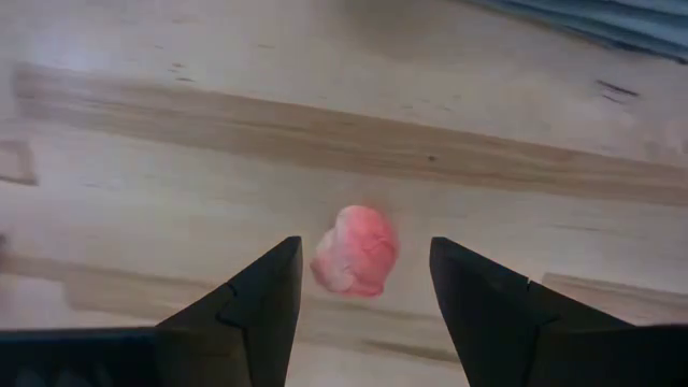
Comparing the spot at <641, 211> with the spot at <139, 303>, the object at greater depth is the spot at <139, 303>.
From the lens, the spot at <509, 62> is about 10cm away.
Weighing the spot at <190, 17> against the spot at <493, 368> for camera distance, the nearer is the spot at <493, 368>.
In the real scene, the spot at <139, 303> and the spot at <641, 211> are separated by 19cm, point to point.
The depth of the spot at <412, 109> is 10cm.
The spot at <326, 357> appears at a camera distance of 15cm.
The spot at <509, 62> and the spot at <190, 17> sit about 9cm from each other.
